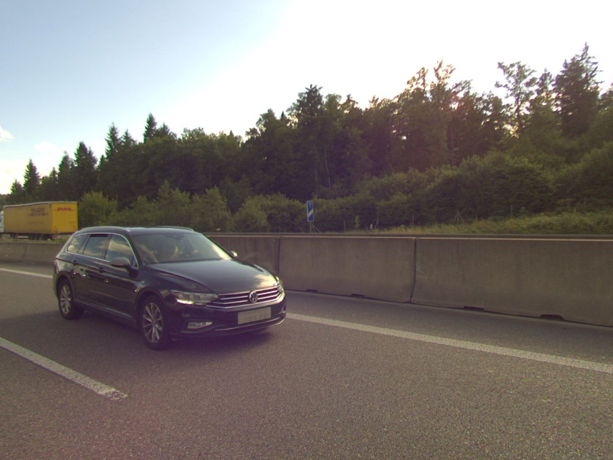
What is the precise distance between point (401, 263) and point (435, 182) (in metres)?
36.3

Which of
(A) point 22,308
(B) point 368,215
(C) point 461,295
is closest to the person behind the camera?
(C) point 461,295

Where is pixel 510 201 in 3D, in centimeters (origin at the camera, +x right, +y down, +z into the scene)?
(1505, -203, 3391)

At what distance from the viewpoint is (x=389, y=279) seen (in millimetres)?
8825

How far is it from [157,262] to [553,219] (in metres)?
26.2

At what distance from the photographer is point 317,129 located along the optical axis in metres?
78.4

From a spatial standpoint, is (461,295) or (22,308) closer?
(461,295)

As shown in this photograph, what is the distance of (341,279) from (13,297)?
23.7 feet

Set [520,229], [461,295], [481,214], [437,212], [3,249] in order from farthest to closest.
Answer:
[437,212] → [481,214] → [520,229] → [3,249] → [461,295]

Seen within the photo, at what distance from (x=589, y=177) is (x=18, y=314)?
110 feet

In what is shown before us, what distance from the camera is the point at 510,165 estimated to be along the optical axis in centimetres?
3461

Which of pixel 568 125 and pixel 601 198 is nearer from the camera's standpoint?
pixel 601 198

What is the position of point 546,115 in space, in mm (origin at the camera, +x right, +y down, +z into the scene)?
(31234, -14523, 59461)

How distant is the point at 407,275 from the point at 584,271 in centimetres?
286

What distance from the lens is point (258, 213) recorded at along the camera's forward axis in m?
43.8

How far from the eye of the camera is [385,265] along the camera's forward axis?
887 centimetres

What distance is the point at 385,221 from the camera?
42552mm

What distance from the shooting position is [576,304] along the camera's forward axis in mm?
6711

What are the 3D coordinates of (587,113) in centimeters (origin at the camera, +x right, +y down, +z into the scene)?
(3299, -1322, 5365)

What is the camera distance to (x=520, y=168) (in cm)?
3408

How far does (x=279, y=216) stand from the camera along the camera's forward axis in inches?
2048

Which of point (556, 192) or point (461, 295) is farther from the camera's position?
point (556, 192)

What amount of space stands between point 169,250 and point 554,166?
40.4 m
